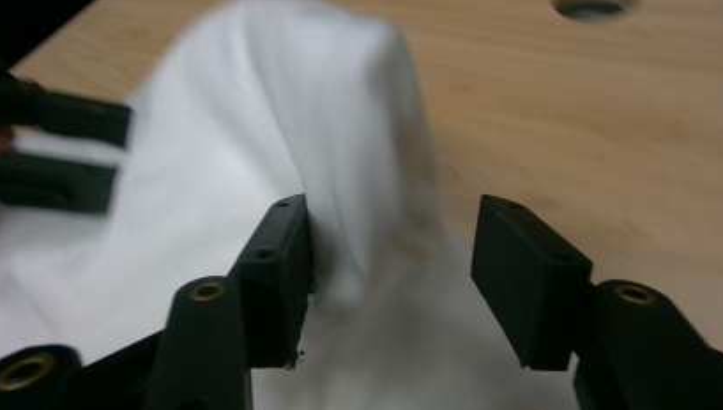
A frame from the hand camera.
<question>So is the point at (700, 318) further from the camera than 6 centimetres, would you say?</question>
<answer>Yes</answer>
